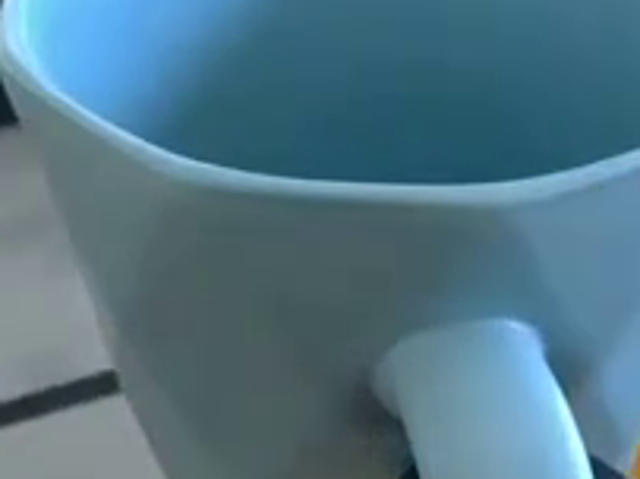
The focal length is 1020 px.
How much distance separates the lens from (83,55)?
12.8 cm

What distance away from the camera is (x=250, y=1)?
0.148 metres

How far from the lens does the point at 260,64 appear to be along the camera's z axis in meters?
0.153

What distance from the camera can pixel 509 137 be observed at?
155 millimetres

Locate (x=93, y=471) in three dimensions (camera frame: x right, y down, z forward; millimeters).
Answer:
(-359, 372, 1643)

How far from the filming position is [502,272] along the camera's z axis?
90 millimetres

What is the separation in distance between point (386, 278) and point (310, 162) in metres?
0.073

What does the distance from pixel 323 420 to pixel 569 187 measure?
3.5 centimetres

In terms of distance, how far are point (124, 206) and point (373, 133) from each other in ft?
0.232

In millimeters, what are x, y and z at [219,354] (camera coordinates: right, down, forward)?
(-10, 12, 102)

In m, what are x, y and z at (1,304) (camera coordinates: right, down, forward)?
(-0.612, 0.129, 2.036)

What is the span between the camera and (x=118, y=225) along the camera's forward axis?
10.0cm

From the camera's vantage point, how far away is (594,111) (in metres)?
0.144

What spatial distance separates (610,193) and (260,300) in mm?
33

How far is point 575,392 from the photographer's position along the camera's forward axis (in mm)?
104

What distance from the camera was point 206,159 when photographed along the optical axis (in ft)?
0.499
